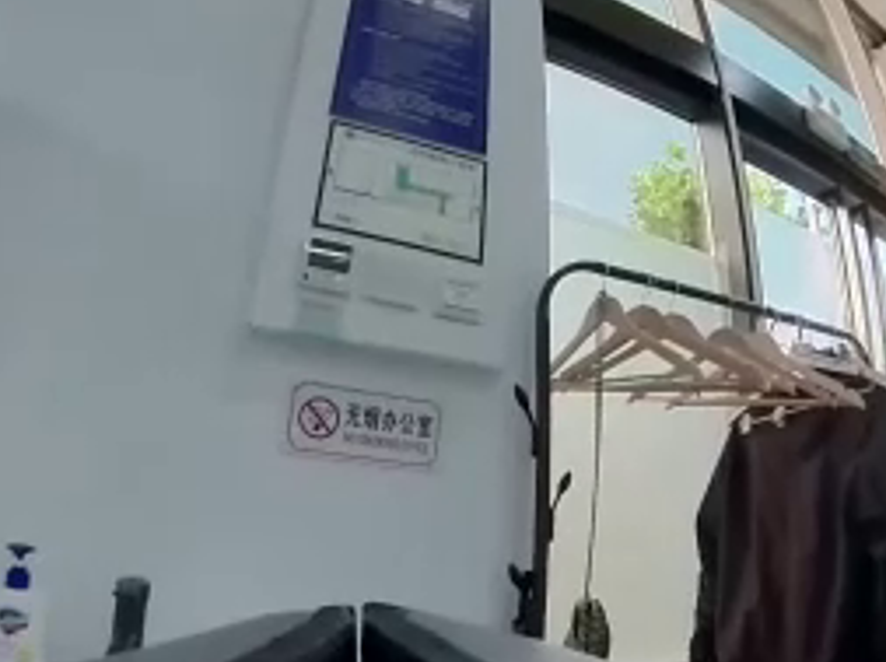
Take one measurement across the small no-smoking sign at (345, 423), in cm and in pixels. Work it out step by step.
Physical size ≈ 24.4 cm
Opposite edges: (287, 414), (436, 438)
Size in pixels = √((436 - 287)² + (438 - 414)²) = 151 px
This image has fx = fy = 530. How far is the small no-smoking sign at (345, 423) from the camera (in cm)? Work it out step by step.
Distance from the camera = focal length × physical size / size in pixels = 530 × 24.4 / 151 = 85.6 cm
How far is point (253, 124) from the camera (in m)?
0.882
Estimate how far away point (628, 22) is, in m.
1.550
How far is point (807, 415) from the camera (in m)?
0.948
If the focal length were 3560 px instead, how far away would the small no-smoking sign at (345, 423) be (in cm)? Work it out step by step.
Distance from the camera = focal length × physical size / size in pixels = 3560 × 24.4 / 151 = 575.3 cm
